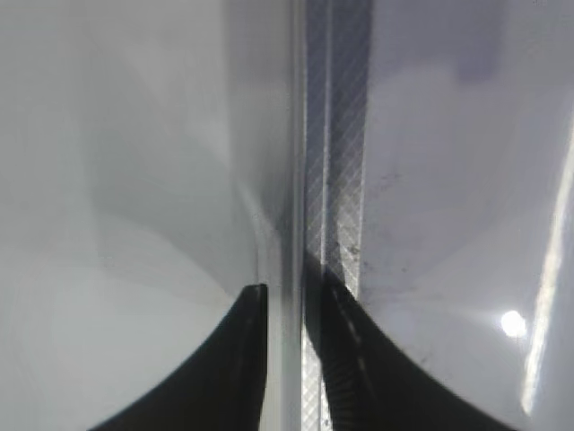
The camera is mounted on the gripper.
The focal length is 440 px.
(1) Find the left/right offset of the metal frame rail at (336, 135) relative to the tips of the gripper. Answer in centimeters. Write numbers in words.
Solution: One centimetre to the right.
(2) Looking at this wrist-camera photo, should the end effector go up or down to be pointed right at the metal frame rail at (336, 135)?
Solution: Up.
